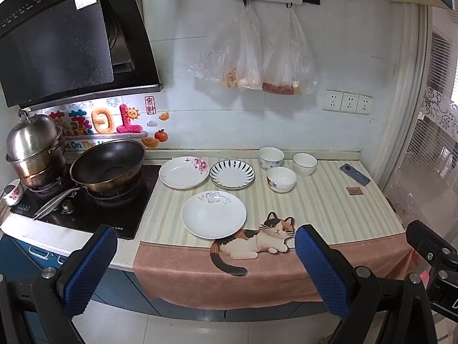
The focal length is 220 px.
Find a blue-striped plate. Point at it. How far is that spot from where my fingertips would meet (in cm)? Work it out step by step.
Where the fingertips would meet: at (205, 218), depth ≈ 13.1 cm
Blue-striped plate: at (228, 173), depth ≈ 89.0 cm
Ahead = object depth - fingertip depth = 89.0 - 13.1 = 75.9 cm
Right of the fingertips ≈ 9.2 cm
Down from the fingertips ≈ 0.9 cm
Total distance = √(ahead² + right² + down²) = √(75.9² + 9.2² + 0.9²) = 76.5 cm
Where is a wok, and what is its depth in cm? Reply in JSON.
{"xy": [107, 166], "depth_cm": 82.8}
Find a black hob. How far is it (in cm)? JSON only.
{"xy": [85, 216], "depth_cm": 69.8}
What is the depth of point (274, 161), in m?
0.843
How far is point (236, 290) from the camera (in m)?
0.558
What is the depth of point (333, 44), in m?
0.639
